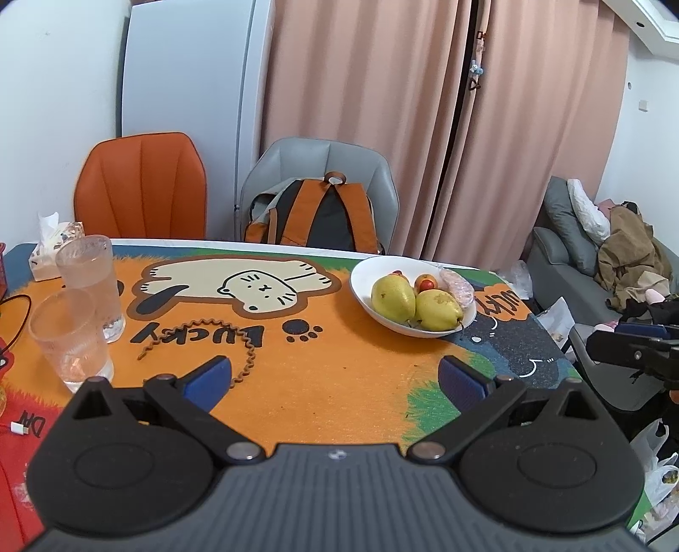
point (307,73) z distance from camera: 1.30m
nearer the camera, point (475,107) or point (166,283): Point (166,283)
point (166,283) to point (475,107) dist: 1.69m
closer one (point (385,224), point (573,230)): Point (385,224)
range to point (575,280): 1.56m
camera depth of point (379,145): 1.53m
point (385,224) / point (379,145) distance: 0.83m
